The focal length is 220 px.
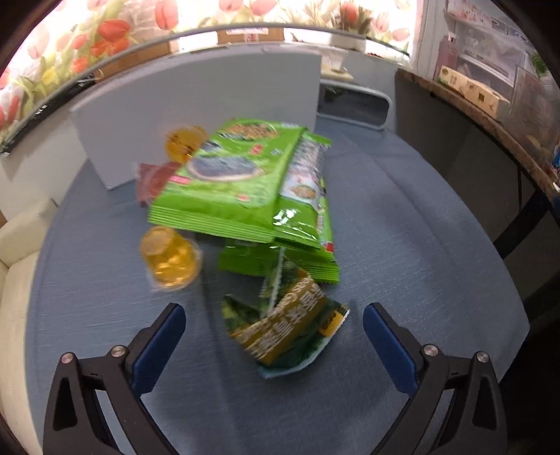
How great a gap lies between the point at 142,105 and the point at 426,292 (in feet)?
1.009

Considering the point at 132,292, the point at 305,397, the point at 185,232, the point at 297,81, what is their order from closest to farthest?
the point at 305,397, the point at 132,292, the point at 185,232, the point at 297,81

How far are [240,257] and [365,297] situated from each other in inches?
3.51

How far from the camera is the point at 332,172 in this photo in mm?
215

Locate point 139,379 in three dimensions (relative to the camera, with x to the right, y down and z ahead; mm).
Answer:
(-50, 50, 55)

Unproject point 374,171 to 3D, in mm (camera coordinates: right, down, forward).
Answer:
(113, -82, 222)

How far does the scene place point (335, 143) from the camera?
0.842ft

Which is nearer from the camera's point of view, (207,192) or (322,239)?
(207,192)

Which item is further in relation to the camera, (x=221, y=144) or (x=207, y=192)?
(x=221, y=144)

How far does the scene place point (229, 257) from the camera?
0.137 meters

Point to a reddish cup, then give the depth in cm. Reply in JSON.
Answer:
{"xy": [154, 179], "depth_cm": 16.1}

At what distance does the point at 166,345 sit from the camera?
81 millimetres

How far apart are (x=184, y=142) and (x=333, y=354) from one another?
0.631 feet

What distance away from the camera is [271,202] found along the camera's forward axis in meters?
0.117

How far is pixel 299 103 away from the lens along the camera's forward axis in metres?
0.218

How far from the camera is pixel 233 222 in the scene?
0.110 m

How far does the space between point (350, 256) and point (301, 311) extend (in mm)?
74

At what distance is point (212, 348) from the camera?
0.115 m
